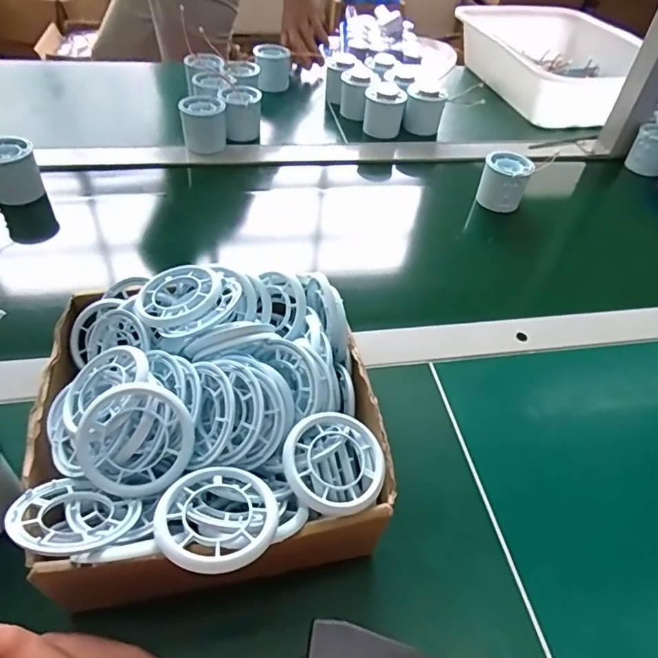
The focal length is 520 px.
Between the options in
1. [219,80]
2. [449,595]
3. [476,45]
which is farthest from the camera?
[476,45]

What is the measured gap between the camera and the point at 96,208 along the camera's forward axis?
2.638 m

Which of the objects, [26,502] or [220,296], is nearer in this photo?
[26,502]

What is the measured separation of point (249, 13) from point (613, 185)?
2.984 feet

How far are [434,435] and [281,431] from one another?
0.491 feet

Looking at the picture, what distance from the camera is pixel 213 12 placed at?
1.119 meters

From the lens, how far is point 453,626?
0.307 meters

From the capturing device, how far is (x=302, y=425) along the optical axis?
0.944 ft

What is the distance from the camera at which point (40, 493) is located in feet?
0.844

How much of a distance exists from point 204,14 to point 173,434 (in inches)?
44.46

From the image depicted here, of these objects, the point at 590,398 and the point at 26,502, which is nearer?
the point at 26,502

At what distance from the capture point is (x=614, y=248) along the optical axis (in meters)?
0.820

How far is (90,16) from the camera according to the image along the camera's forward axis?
2.092 m

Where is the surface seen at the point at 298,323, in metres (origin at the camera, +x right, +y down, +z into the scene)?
(-0.021, -0.004, 0.350)

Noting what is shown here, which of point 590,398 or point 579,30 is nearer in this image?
point 590,398

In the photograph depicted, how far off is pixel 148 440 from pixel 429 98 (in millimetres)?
624

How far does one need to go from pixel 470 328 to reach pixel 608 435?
0.143 metres

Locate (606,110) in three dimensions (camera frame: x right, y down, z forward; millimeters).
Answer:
(410, -323, 762)

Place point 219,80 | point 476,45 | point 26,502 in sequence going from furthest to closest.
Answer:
point 476,45
point 219,80
point 26,502

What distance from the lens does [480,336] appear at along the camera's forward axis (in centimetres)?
47.0

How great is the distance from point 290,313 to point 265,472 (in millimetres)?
111

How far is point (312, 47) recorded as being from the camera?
0.860 meters

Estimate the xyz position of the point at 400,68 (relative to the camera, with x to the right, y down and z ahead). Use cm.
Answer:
(10.8, -39.0, 77.1)
